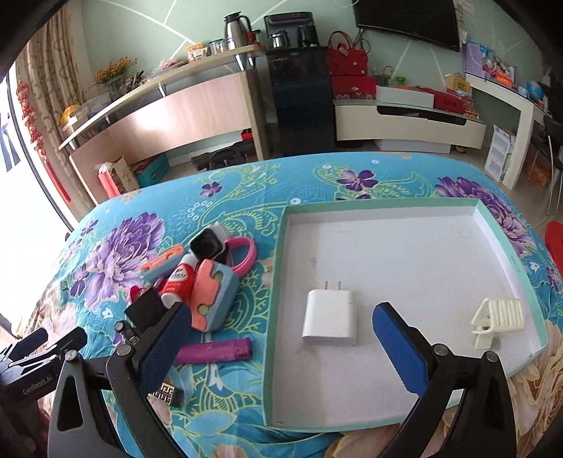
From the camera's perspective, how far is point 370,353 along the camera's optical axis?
0.152m

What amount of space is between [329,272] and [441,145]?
1.634 metres

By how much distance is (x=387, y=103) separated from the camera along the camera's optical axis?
3.296ft

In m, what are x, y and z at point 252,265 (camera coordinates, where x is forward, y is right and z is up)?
(0.243, -0.032, -0.026)

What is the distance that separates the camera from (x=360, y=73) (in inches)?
38.80

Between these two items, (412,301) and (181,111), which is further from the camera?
(181,111)

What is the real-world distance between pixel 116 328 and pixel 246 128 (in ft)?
4.537

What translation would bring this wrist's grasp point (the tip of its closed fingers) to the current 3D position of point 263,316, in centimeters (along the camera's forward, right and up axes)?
(6.8, -1.8, -3.4)

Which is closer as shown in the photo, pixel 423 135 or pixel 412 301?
pixel 412 301

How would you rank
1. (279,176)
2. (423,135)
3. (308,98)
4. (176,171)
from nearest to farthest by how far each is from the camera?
(279,176) < (308,98) < (423,135) < (176,171)

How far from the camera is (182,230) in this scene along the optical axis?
30.1cm

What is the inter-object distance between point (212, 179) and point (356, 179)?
0.255m

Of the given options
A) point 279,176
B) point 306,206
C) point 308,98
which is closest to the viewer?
point 306,206

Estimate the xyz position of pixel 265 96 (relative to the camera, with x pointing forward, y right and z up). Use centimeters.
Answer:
(119.6, -10.3, 96.7)

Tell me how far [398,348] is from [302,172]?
1.042 feet

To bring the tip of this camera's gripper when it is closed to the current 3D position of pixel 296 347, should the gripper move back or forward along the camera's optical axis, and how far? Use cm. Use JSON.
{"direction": "forward", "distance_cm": 4.0}

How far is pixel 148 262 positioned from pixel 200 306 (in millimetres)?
115

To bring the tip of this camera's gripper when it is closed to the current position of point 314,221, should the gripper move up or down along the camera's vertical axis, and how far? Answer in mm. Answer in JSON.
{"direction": "up", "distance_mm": 62}

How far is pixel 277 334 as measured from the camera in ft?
0.574

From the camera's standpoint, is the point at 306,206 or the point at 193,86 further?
the point at 193,86

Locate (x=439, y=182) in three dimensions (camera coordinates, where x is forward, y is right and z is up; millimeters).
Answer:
(281, 267, 100)

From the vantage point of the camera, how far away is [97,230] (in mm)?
363

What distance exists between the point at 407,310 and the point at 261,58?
1.481 metres

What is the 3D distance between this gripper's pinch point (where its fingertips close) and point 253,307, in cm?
8.6

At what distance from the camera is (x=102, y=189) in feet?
3.581

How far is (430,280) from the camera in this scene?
183 mm

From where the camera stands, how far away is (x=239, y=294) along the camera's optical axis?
0.220 metres
